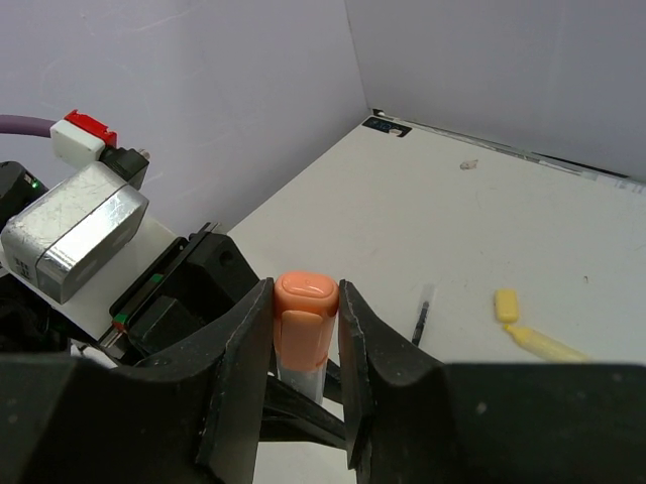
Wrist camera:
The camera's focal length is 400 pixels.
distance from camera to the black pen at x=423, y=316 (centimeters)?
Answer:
50.3
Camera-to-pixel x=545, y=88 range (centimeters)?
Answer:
58.1
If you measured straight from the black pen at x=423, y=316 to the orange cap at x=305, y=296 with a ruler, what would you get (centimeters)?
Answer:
39.8
